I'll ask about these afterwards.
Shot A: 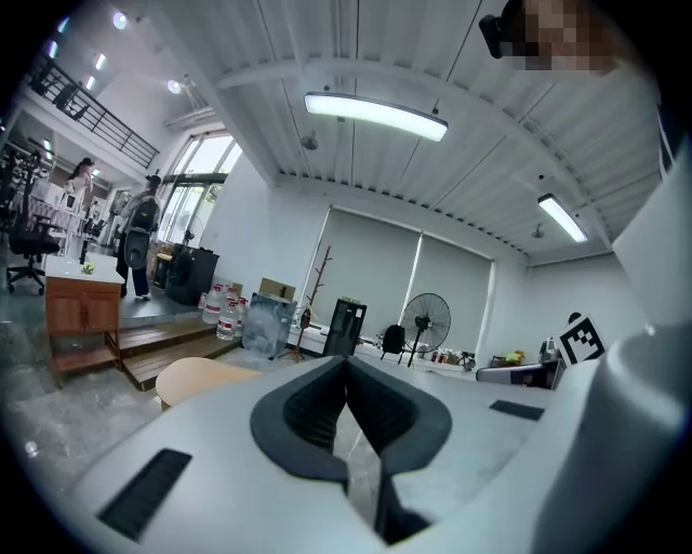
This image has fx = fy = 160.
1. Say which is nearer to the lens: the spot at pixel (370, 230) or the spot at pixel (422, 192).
the spot at pixel (422, 192)
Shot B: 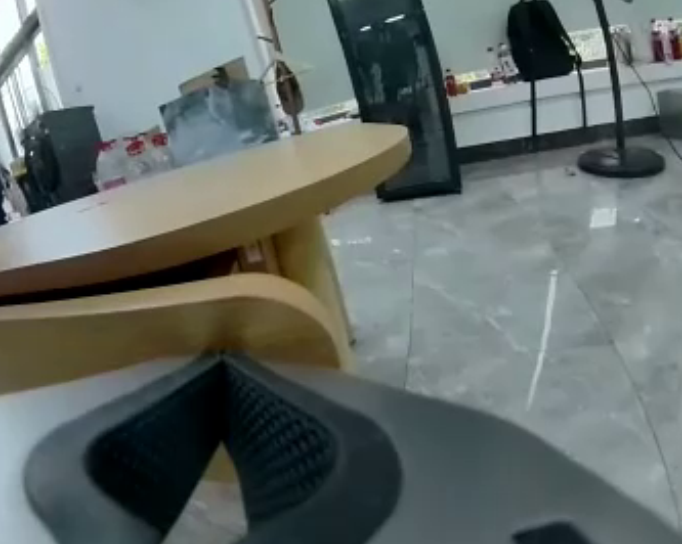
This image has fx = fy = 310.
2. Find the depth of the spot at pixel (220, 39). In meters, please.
1.65 m
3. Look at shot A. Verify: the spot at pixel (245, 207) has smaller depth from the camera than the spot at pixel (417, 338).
no
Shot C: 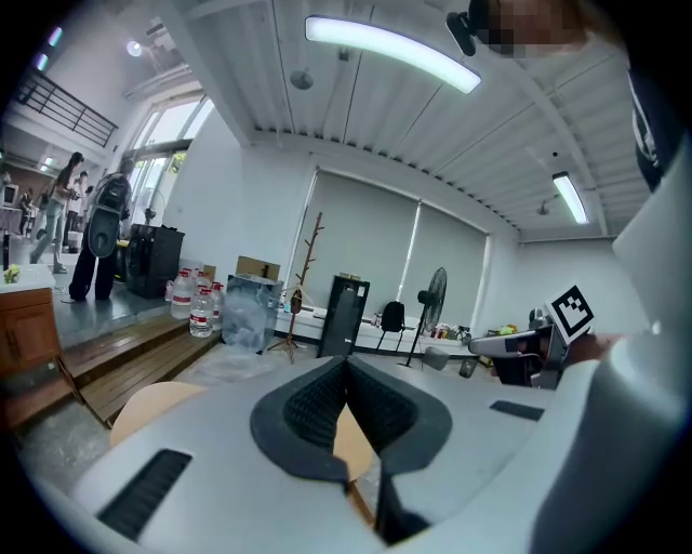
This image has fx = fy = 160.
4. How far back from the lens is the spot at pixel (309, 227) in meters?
2.36 m
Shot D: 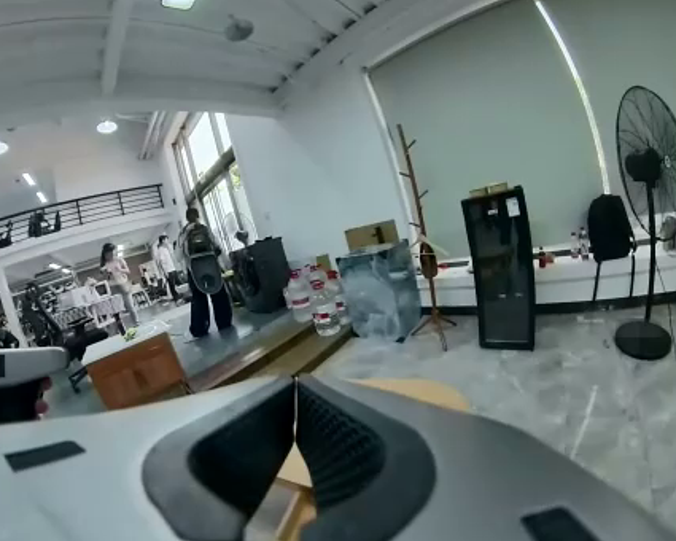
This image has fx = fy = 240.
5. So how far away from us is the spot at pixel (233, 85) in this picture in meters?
2.06 m
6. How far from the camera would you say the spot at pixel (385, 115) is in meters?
2.20 m
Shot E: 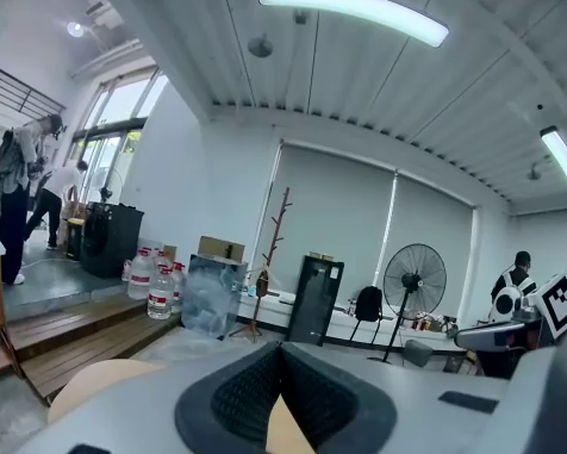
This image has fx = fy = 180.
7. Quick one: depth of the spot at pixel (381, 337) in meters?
2.01 m
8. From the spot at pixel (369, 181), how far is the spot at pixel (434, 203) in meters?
1.20 m
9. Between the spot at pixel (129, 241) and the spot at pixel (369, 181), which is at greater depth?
the spot at pixel (369, 181)
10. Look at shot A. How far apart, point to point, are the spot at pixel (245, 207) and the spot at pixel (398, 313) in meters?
3.52 m
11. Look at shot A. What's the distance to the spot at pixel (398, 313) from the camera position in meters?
2.79 m
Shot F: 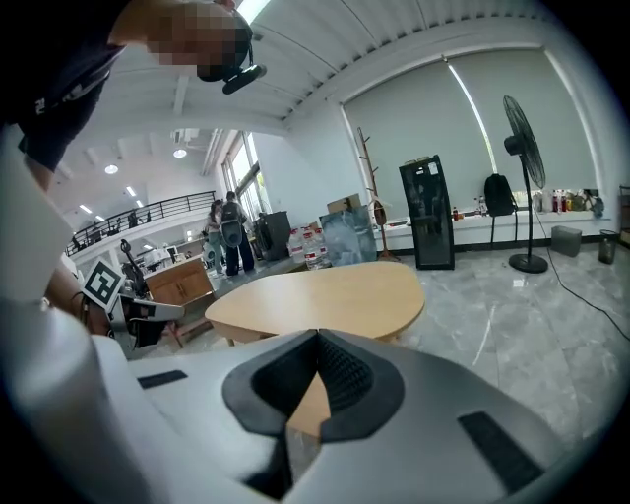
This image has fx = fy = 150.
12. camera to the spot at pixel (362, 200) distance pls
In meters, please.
2.13 m
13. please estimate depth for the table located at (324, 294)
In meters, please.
0.54 m
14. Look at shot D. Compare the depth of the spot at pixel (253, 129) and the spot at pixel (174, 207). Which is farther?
the spot at pixel (174, 207)
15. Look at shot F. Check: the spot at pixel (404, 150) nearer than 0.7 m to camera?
no
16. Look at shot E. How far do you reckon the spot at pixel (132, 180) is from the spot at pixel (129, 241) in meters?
1.25 m
